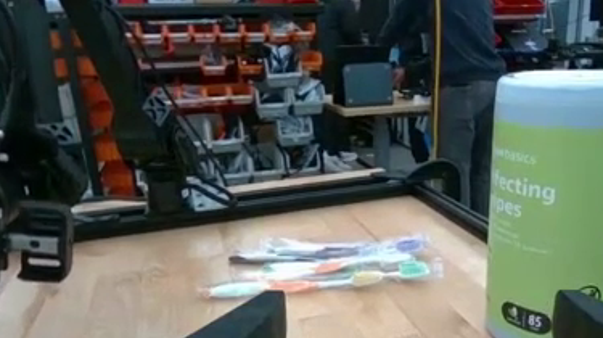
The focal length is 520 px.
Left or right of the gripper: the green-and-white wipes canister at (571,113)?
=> Right.
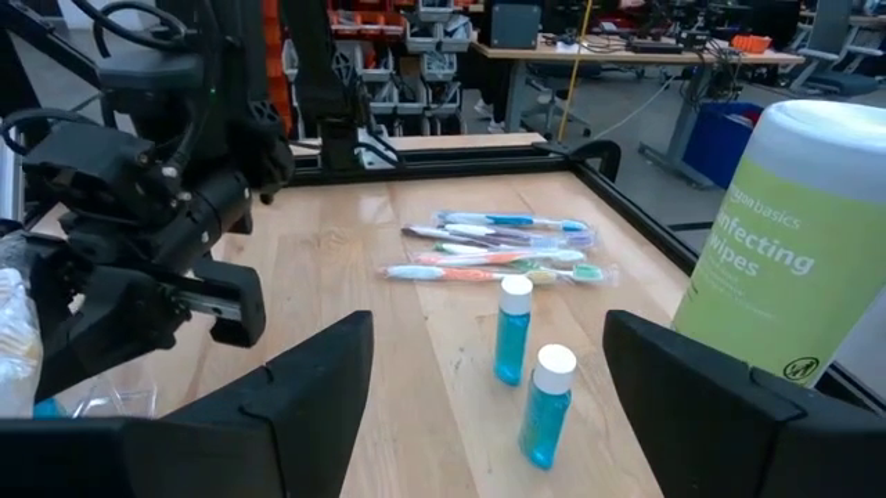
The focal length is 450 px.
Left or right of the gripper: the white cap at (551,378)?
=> Right.
